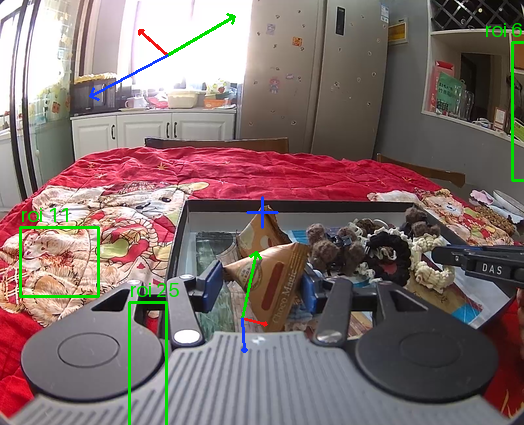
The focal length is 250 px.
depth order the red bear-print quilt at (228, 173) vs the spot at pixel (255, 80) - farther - the spot at pixel (255, 80)
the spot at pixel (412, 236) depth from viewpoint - 24.9cm
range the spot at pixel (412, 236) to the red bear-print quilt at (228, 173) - 32.9cm
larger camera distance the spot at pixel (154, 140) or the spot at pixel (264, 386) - the spot at pixel (154, 140)
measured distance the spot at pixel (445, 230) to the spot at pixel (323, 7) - 148.0cm
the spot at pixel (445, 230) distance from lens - 25.3cm
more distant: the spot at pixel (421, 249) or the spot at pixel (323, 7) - the spot at pixel (323, 7)
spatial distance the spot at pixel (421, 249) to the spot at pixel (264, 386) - 25.6cm
